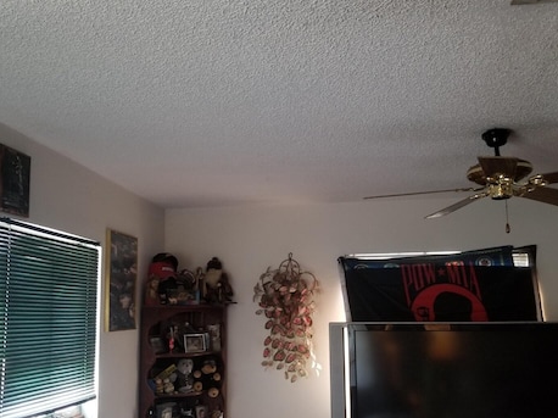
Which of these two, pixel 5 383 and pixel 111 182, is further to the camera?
pixel 111 182

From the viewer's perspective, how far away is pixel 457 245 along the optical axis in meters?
3.83

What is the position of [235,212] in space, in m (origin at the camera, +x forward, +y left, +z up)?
(4.15, 0.32, -0.03)

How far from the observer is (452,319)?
3585mm

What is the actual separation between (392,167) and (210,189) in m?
1.17

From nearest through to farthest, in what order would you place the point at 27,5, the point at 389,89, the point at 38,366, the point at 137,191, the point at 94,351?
the point at 27,5, the point at 389,89, the point at 38,366, the point at 94,351, the point at 137,191

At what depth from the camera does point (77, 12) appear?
1487mm

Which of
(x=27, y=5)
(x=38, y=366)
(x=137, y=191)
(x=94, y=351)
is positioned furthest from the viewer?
(x=137, y=191)

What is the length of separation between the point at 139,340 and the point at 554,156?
8.85ft

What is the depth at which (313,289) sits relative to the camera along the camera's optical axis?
3.94 meters

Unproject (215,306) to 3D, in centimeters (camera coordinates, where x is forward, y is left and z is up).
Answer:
(385, 45, -68)

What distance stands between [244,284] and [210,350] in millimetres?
532

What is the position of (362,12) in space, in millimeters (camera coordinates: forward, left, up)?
(1505, -220, 518)

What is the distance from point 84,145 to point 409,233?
2268 mm

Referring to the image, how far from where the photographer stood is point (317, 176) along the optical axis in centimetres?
321

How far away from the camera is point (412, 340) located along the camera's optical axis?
3328mm

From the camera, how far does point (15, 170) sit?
240cm

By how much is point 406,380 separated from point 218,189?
164 cm

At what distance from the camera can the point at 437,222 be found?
387 cm

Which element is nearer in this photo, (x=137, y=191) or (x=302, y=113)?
(x=302, y=113)

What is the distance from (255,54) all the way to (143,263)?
240 cm

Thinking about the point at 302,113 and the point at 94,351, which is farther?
the point at 94,351

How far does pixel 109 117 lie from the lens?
7.42 feet
